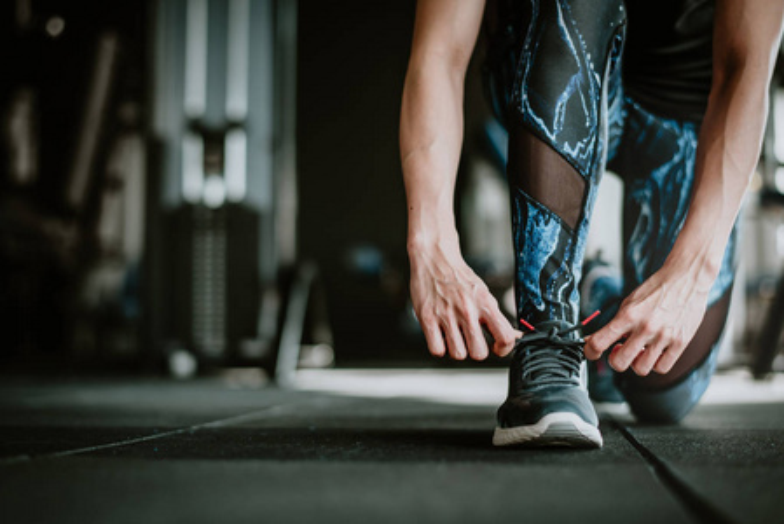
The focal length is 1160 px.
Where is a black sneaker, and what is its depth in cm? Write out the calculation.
Position in the image: (549, 392)
Edge pixels: (545, 444), (550, 322)
Span in the image = sqrt((550 - 545)^2 + (444 - 322)^2) = 122 px
Actual span: about 11.6 cm
Depth = focal length * actual span / span in the image = 1160 * 11.6 / 122 = 110.3 cm
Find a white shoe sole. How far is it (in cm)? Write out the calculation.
Position in the image: (552, 432)
Edge pixels: (493, 435), (601, 434)
Span in the image = sqrt((601 - 493)^2 + (435 - 434)^2) = 108 px
Actual span: about 9.9 cm
Depth = focal length * actual span / span in the image = 1160 * 9.9 / 108 = 106.3 cm
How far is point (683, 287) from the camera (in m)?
1.100
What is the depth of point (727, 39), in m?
1.199
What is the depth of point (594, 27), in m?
1.185
